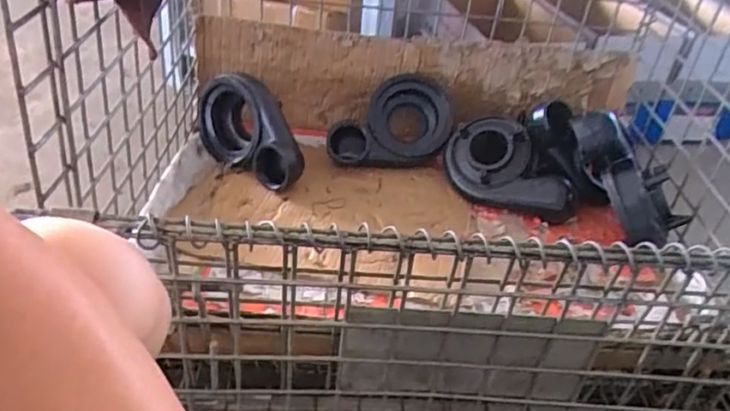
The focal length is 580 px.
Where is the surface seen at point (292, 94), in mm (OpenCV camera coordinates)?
(-124, -189, 991)

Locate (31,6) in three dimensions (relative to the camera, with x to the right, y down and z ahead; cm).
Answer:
(-24.7, -14.8, 43.1)

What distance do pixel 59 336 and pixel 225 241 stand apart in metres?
0.226

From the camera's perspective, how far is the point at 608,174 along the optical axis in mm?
835

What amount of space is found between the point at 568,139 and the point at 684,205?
0.193 m

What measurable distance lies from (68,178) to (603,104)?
2.853ft

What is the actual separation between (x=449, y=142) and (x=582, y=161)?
0.666 feet

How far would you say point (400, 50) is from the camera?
0.946 metres

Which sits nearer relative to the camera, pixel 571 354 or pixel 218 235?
pixel 218 235

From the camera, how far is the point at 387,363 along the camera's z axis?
1.866 feet

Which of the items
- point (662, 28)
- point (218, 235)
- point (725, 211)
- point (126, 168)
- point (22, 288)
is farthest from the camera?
point (662, 28)

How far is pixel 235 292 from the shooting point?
0.512 meters

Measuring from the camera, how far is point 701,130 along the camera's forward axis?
81.2cm

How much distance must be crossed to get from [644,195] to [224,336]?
1.974ft

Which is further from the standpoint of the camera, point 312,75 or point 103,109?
point 312,75

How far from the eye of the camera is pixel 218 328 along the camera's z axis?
0.572 metres

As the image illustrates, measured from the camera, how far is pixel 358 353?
0.561 meters

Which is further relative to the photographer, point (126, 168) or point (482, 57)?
point (482, 57)

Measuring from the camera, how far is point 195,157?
922 millimetres

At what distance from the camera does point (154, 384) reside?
277mm

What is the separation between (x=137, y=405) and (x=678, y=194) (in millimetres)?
824

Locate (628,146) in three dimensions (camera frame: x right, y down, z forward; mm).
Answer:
(383, -85, 844)

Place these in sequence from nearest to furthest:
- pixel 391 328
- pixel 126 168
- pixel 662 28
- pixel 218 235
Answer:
pixel 218 235
pixel 391 328
pixel 126 168
pixel 662 28
